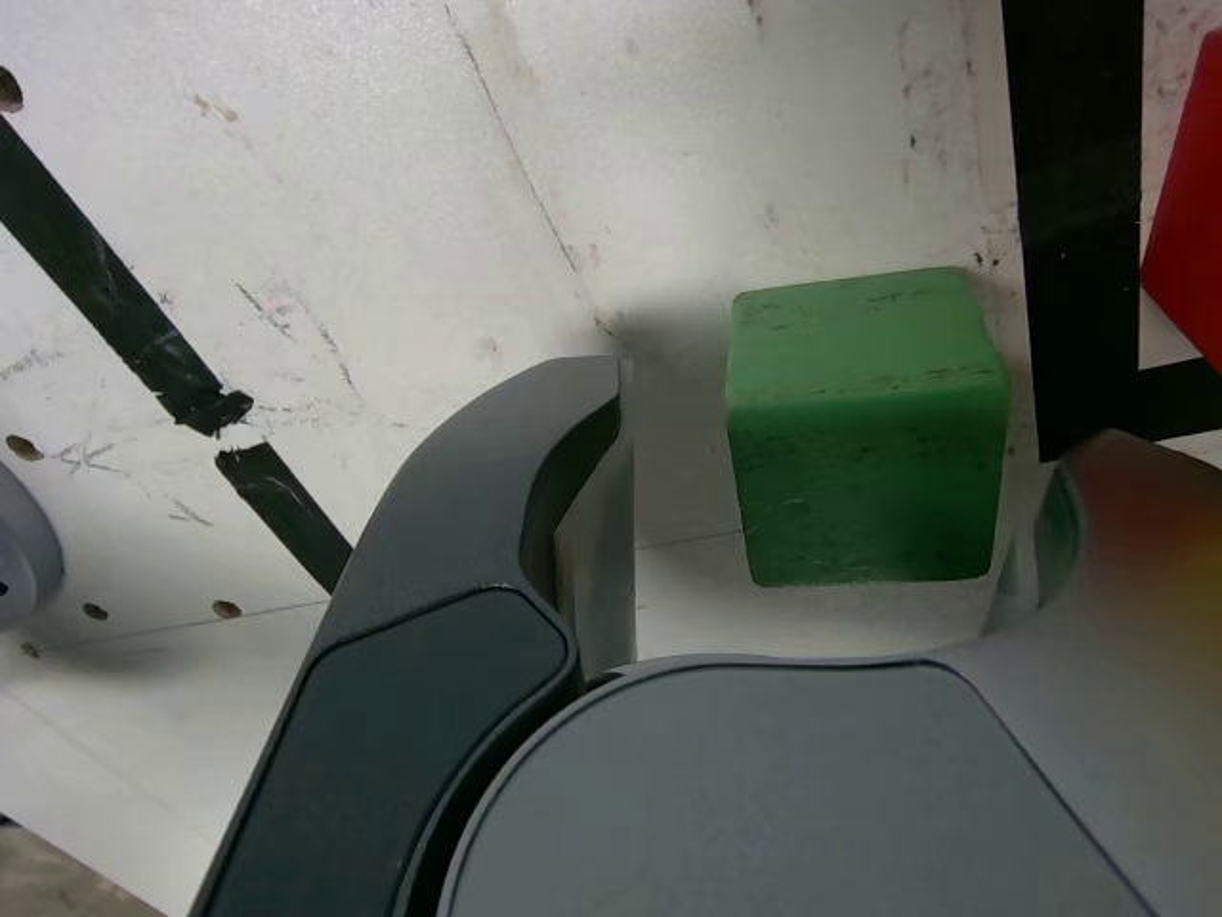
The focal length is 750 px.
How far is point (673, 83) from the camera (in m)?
0.12
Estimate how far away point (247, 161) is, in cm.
14.0
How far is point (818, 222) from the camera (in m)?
0.13
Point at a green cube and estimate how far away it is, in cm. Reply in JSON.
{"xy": [867, 383], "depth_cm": 11.1}
